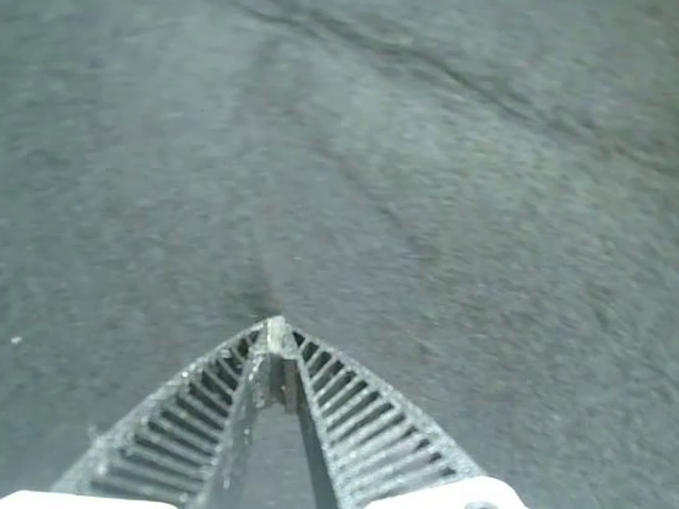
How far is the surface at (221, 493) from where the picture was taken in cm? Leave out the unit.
8.8
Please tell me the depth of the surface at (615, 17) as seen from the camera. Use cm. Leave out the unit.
19.2
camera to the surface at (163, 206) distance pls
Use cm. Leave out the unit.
15.6
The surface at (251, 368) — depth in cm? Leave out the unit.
11.2
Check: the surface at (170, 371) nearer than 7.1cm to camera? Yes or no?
no
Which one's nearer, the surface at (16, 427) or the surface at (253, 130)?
surface at (16, 427)
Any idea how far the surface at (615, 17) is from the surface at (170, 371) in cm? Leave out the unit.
18.3
